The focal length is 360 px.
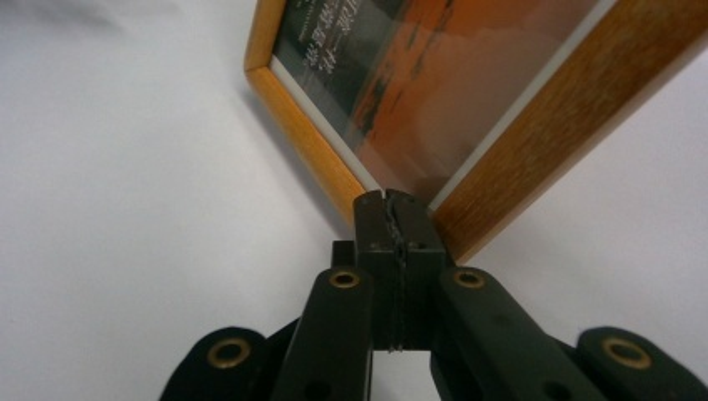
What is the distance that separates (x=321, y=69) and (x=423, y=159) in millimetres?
60

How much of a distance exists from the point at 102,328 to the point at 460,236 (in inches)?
4.59

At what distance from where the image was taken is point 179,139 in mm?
156

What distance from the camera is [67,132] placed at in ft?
0.507

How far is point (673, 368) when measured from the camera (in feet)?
0.165

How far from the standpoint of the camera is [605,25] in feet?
0.219

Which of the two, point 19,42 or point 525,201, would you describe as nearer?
point 525,201

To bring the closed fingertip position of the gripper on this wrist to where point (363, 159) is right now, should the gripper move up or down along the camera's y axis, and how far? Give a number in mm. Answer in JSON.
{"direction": "up", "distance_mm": 20}

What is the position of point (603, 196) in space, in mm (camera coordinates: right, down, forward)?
(101, -2, 146)

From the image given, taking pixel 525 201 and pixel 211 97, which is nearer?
pixel 525 201

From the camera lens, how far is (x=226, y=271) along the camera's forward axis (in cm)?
12.9

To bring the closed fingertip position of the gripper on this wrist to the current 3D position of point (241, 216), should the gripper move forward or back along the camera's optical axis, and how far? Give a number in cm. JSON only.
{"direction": "forward", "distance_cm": 2.7}

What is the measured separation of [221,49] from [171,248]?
10.7 cm

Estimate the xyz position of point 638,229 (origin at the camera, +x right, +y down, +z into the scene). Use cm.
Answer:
(11.0, 1.1, 13.9)

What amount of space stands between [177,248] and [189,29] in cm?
12.3

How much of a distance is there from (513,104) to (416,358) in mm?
81

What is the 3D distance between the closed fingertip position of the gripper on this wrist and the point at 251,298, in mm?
53

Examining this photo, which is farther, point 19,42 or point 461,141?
point 19,42

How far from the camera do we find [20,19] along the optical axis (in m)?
0.186

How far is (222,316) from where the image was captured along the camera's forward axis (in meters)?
0.120

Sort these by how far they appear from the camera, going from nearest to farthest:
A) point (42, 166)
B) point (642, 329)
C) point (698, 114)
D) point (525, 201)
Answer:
point (525, 201), point (642, 329), point (42, 166), point (698, 114)

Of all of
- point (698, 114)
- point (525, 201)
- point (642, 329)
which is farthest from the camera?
point (698, 114)

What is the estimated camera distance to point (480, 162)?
91 millimetres

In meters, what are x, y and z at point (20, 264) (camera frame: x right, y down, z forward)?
(-0.117, 0.023, 0.127)

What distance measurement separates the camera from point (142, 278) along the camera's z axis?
126mm

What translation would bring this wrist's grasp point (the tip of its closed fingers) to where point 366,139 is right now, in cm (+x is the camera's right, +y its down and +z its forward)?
(-0.5, -2.6, 0.7)

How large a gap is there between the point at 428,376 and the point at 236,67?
0.159m
